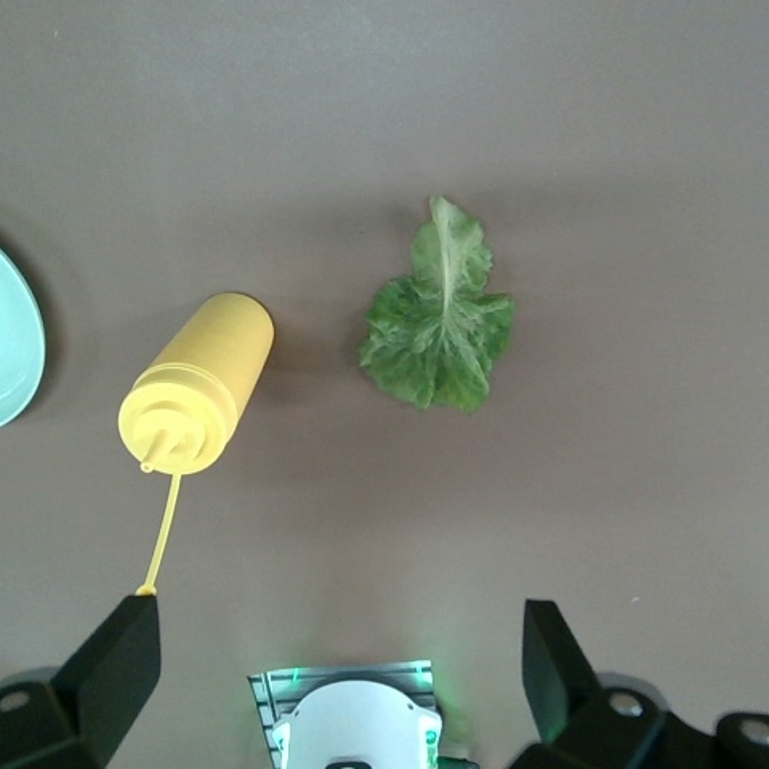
Q: If the leaf and the bottle at pixel (180, 415) were accidentally swapped, on which side of the bottle at pixel (180, 415) would the leaf then be, left or right?
A: Left.
Q: Between the bottle at pixel (180, 415) and the image centre, which has the smaller pixel x-coordinate, the centre or the object?
A: The object.
Q: Gripper yanks the leaf sideways, camera view: which way does it go, left or right?
A: Left.
